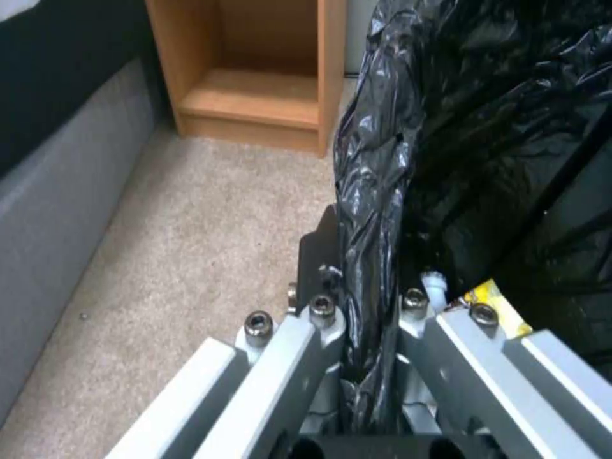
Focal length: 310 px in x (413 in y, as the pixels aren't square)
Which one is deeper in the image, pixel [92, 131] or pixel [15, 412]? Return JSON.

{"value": "pixel [92, 131]"}

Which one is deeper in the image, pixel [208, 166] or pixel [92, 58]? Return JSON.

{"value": "pixel [208, 166]"}

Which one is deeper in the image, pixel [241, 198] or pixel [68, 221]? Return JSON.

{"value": "pixel [241, 198]"}

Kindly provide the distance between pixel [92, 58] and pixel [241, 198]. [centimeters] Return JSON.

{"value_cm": 31.2}

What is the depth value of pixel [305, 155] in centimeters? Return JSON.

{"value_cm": 72.8}

